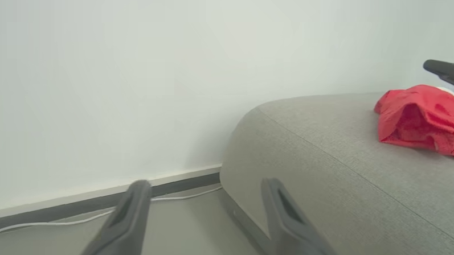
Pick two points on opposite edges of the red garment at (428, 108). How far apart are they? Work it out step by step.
Actual span: about 10.5 cm
Edge pixels: (419, 147), (434, 86)
Span in the image = sqrt((434 - 419)^2 + (147 - 86)^2) = 63 px
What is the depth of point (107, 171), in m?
0.706
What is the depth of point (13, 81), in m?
0.487
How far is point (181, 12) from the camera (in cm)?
56.6
